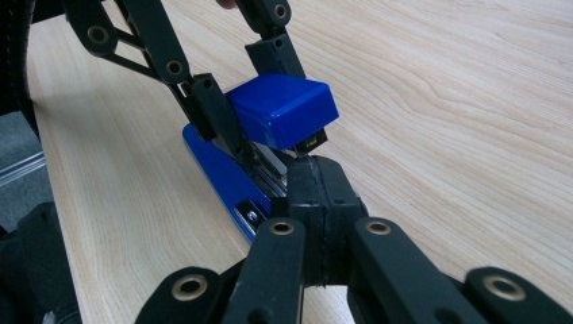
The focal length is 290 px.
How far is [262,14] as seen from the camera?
0.115 meters

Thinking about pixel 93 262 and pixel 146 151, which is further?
pixel 146 151

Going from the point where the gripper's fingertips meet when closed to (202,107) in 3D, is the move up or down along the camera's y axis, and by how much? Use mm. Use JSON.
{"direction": "up", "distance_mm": 26}

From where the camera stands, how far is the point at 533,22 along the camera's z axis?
26.3cm

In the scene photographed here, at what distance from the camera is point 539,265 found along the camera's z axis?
12.9cm

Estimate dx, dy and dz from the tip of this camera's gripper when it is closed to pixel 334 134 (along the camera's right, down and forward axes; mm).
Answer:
(24, -25, 85)

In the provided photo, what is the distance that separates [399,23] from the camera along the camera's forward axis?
28.9 cm

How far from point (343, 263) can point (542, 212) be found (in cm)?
13.6

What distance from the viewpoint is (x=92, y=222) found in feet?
0.562

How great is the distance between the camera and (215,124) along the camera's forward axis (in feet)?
0.354

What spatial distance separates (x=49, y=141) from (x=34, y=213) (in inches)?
3.97

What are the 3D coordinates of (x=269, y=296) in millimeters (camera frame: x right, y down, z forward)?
(-3, 22, 48)

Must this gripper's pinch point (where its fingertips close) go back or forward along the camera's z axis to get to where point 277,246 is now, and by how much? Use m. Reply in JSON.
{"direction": "back", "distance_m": 0.054}

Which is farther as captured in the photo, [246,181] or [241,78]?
[241,78]

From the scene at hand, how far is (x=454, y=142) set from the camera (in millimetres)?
181

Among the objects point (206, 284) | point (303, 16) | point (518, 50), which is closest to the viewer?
point (206, 284)

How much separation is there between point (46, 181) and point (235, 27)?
3.769 feet

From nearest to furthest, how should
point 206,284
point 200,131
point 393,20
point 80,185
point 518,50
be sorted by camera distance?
point 206,284 → point 200,131 → point 80,185 → point 518,50 → point 393,20

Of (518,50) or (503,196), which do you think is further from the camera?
(518,50)

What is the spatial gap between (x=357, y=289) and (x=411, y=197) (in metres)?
0.105

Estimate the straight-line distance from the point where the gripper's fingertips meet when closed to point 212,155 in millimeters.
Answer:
86

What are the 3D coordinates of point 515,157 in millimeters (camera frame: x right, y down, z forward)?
(133, -3, 169)

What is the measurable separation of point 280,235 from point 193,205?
0.400 ft

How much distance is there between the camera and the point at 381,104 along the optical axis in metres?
0.212

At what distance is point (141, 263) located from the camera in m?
0.151

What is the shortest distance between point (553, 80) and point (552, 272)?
0.154 meters

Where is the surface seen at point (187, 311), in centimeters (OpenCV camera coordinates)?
(-1.7, 2.5, 5.0)
